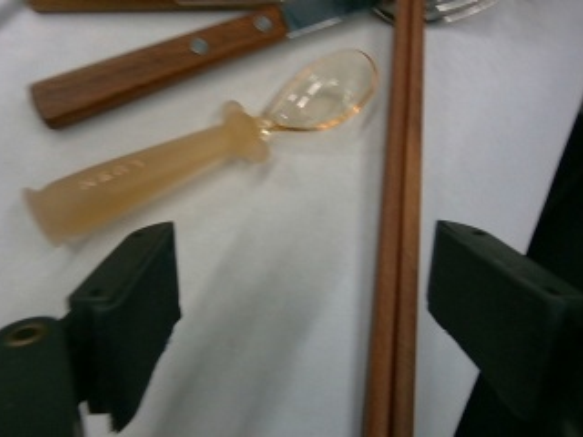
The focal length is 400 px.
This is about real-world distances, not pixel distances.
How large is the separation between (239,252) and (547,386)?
0.313ft

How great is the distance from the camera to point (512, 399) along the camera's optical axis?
7.5 centimetres

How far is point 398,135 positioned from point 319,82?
0.039 m

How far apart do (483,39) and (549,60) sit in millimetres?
34

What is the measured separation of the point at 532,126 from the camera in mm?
180

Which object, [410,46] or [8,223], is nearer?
[8,223]

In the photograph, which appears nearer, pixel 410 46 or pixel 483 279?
pixel 483 279

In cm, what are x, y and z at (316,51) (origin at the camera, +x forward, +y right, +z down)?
(17.1, 1.0, -7.2)

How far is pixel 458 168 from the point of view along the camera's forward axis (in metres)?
0.166

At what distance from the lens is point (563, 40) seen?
19.8 centimetres

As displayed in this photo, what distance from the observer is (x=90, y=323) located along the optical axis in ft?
0.204

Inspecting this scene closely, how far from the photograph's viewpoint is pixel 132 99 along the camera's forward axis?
0.472 ft

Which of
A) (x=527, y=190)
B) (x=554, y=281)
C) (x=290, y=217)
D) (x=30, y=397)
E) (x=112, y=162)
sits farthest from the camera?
(x=527, y=190)

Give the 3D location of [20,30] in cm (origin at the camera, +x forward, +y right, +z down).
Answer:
(14.9, -10.6, -7.4)

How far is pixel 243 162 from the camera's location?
150 mm

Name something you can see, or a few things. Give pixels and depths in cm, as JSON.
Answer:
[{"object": "wooden-handled knife", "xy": [163, 62], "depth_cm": 14.4}, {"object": "amber spoon", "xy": [188, 153], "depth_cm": 13.6}]

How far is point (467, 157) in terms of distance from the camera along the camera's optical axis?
0.554 feet

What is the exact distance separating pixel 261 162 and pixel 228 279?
46 mm
